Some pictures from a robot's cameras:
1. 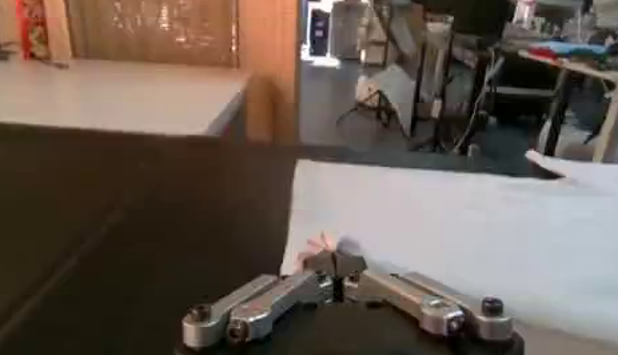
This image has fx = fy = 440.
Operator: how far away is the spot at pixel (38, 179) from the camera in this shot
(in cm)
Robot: 52.7
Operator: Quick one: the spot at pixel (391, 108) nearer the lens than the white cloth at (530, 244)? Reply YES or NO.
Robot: NO
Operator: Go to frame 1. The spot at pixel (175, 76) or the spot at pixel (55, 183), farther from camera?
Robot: spot at pixel (175, 76)
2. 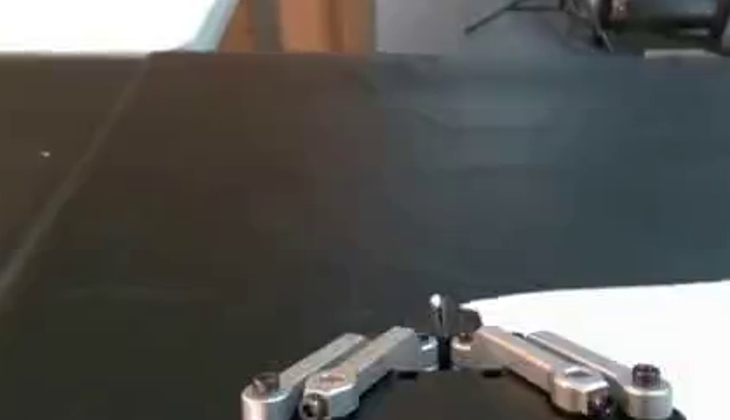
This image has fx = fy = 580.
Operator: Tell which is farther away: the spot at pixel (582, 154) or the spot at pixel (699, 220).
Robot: spot at pixel (582, 154)
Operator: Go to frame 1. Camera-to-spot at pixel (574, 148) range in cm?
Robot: 258.1
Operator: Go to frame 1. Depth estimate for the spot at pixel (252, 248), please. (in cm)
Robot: 42.3
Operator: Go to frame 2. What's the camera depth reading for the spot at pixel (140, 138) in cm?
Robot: 32.9
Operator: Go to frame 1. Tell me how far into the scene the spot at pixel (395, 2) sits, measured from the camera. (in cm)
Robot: 305.4
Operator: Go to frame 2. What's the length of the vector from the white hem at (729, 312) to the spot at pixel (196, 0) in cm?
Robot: 44.4
